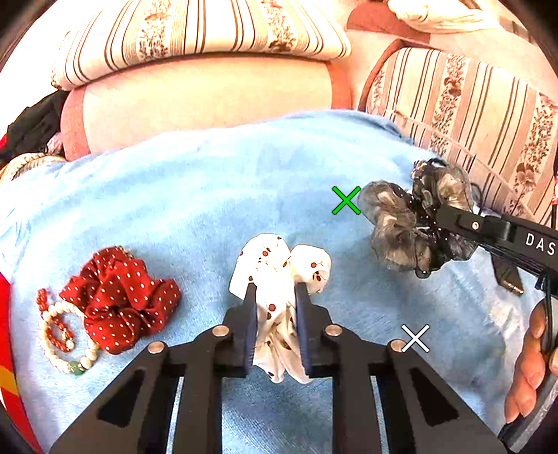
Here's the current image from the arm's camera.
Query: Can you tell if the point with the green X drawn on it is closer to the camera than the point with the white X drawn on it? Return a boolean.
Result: False
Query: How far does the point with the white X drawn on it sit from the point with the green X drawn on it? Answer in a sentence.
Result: Taking depth into account, the point with the green X drawn on it and the point with the white X drawn on it are 16.9 cm apart.
